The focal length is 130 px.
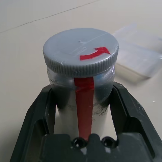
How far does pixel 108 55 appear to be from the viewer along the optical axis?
76mm

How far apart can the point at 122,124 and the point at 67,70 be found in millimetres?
48

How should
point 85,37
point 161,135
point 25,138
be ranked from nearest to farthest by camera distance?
point 25,138 → point 85,37 → point 161,135

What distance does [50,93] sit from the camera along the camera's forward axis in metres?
0.097

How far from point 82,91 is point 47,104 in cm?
2.5

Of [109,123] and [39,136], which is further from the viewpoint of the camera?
[109,123]

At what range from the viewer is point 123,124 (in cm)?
8.4

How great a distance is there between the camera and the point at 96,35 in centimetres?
9.3

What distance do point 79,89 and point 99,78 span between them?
14 mm

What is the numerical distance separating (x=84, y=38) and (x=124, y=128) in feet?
0.206

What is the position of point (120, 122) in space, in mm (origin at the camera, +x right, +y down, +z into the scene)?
(26, 27, 89)

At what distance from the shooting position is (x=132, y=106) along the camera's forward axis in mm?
85

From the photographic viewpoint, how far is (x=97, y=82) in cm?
8.2

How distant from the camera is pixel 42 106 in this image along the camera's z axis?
8.4cm

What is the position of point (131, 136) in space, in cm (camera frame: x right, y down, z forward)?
(2.3, 2.6, 6.3)

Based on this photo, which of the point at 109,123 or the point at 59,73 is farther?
the point at 109,123

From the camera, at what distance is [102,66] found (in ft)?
0.246

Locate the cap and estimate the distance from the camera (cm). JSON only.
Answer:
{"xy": [80, 50], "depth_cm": 8.0}

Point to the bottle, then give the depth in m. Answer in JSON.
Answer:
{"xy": [81, 88], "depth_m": 0.082}
